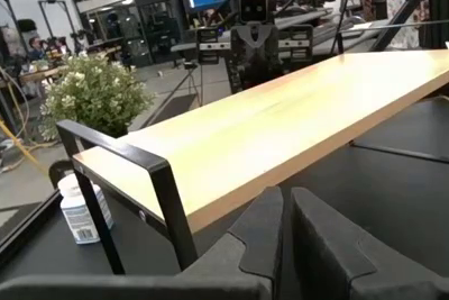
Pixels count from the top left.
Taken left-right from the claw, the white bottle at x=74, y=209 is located 228 mm left.
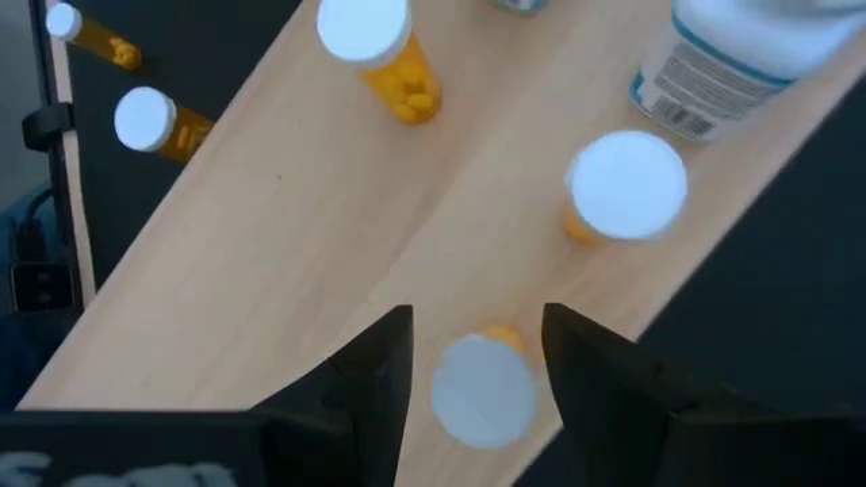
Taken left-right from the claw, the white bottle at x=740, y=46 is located 61 mm right.
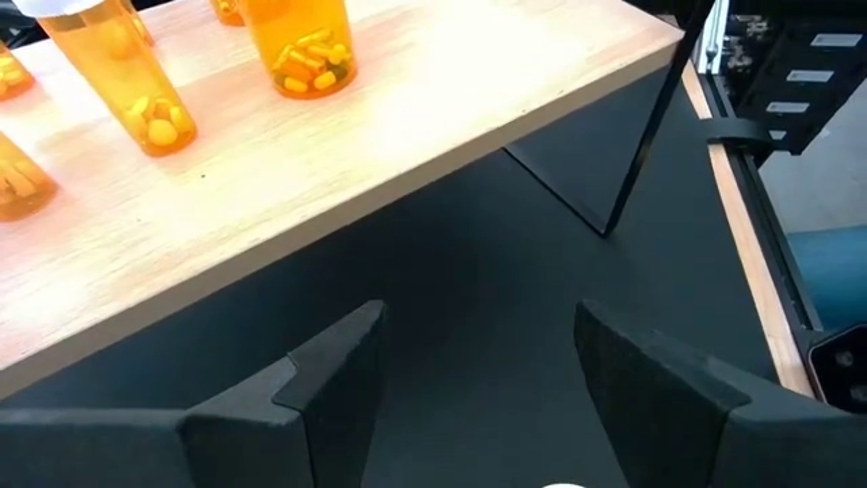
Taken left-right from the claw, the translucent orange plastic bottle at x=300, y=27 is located 64 mm left.
